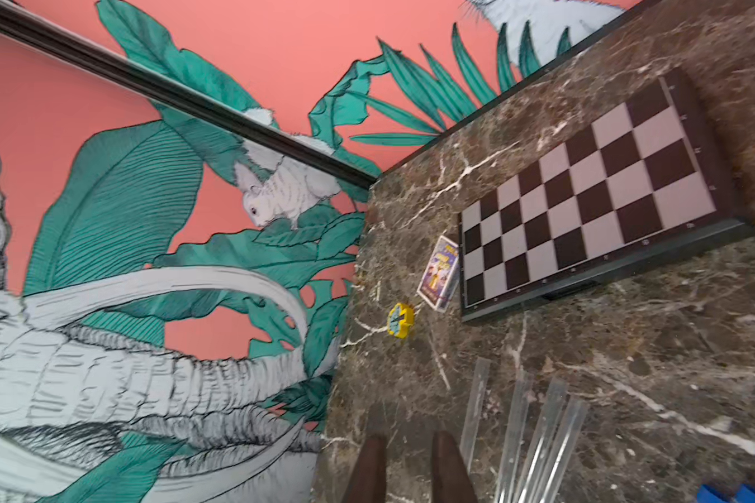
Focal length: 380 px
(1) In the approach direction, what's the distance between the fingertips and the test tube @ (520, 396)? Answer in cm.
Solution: About 20.7 cm
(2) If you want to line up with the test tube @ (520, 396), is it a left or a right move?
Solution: Right
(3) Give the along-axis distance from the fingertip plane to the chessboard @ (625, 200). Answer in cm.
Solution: About 23.7 cm
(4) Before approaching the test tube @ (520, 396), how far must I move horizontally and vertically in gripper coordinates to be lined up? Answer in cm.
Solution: Right: 11.4 cm / down: 22.1 cm
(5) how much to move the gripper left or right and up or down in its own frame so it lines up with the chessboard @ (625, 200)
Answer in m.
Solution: Right: 0.186 m / down: 0.035 m
